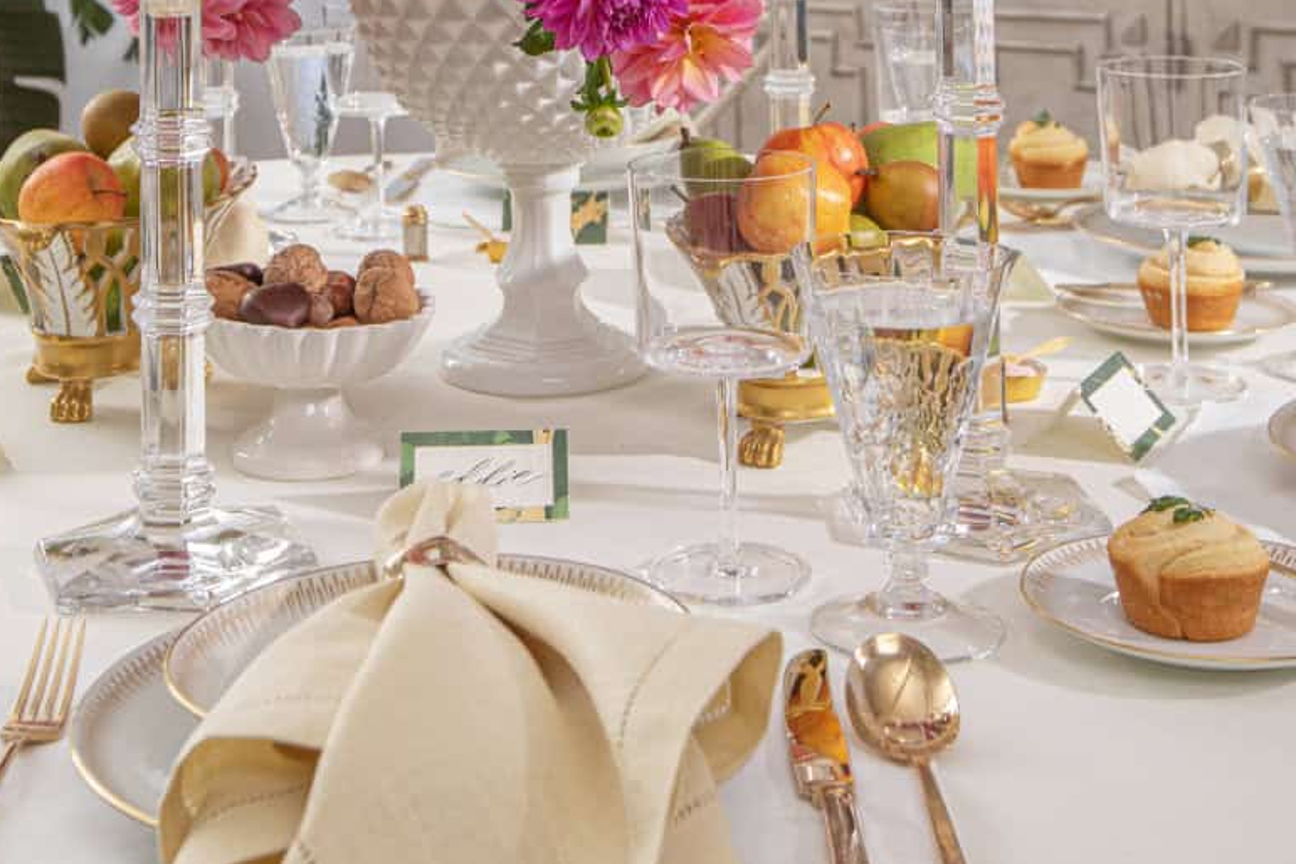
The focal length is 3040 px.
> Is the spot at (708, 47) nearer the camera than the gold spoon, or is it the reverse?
The gold spoon.
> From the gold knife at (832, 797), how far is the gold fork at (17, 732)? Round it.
~0.3 m.
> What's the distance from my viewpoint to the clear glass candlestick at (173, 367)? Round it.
~1.2 m.
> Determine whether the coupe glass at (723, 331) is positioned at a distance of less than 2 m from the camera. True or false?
True.
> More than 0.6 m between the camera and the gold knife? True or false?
True.
